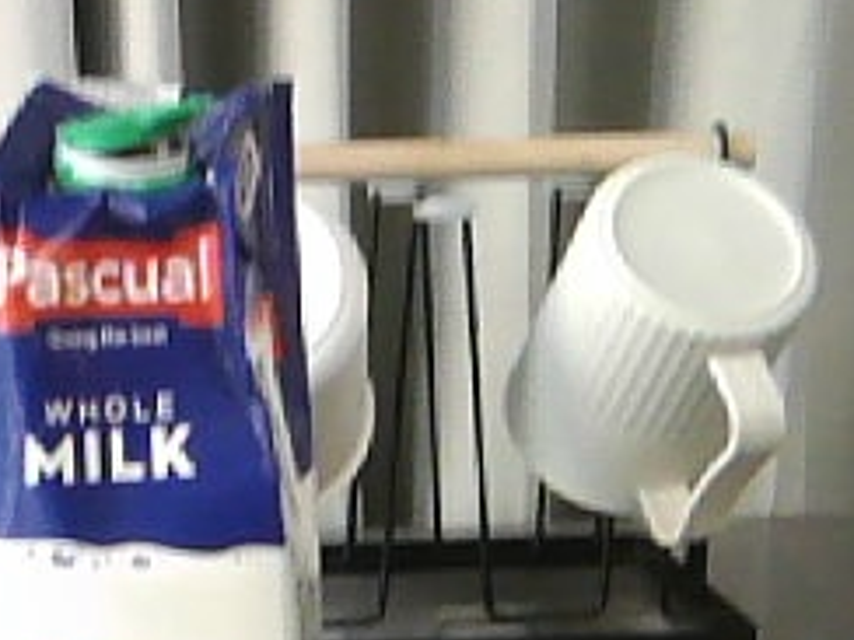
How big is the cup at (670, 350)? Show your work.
Physical size ≈ 12.0 cm
Edges: (596, 508), (751, 179)
Apparent size = √((751 - 596)² + (508 - 179)²) = 364 px
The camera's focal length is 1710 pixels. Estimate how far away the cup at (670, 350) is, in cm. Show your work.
Distance from the camera = focal length × physical size / apparent size = 1710 × 12.0 / 364 = 56.4 cm
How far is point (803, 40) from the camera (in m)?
0.718
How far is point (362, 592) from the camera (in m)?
0.674
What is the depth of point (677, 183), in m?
0.556
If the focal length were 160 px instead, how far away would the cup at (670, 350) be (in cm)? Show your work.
Distance from the camera = focal length × physical size / apparent size = 160 × 12.0 / 364 = 5.3 cm
